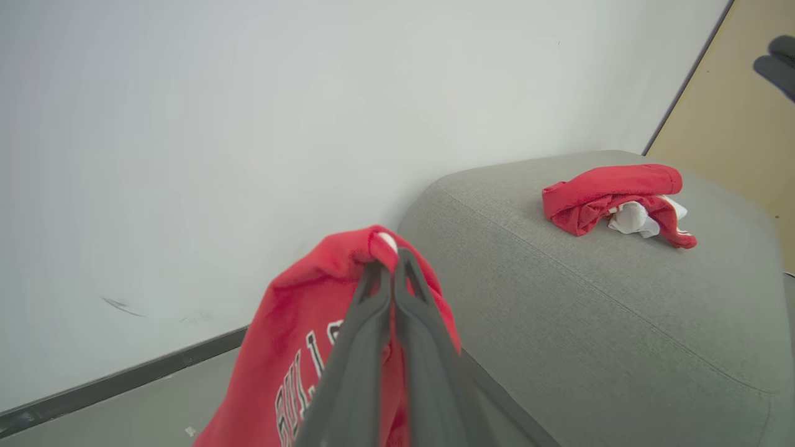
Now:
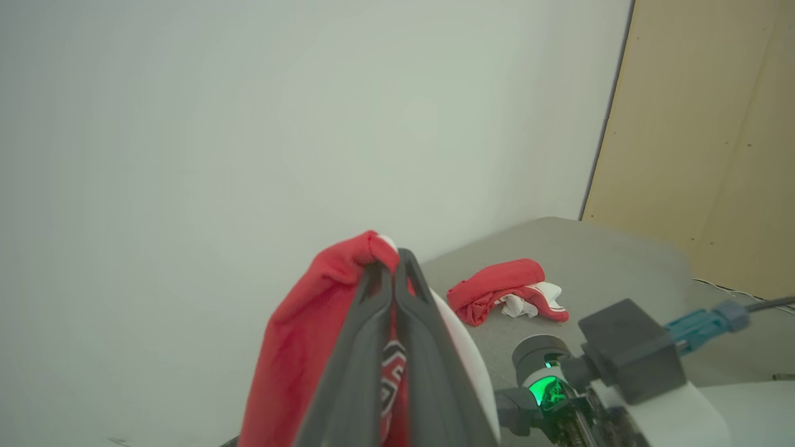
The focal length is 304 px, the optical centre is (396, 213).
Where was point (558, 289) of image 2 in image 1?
[682, 210]
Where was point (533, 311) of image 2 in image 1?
[653, 230]
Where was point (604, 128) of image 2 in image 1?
[698, 62]
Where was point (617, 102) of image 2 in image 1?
[723, 33]
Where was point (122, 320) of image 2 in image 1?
[125, 145]
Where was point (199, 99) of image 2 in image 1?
out of view
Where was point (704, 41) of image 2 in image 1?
out of view
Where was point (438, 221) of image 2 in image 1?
[514, 120]
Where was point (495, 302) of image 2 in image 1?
[611, 209]
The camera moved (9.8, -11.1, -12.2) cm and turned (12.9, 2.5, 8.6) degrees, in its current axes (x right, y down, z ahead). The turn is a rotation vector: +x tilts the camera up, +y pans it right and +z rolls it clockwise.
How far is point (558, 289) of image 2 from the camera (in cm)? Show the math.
Same point in image 1: (682, 210)
Lens distortion: too large to triangulate
Depth by eye ≈ 55.6 cm
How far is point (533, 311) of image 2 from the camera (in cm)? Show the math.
Same point in image 1: (653, 230)
Lens distortion: too large to triangulate
Depth by eye ≈ 53.0 cm
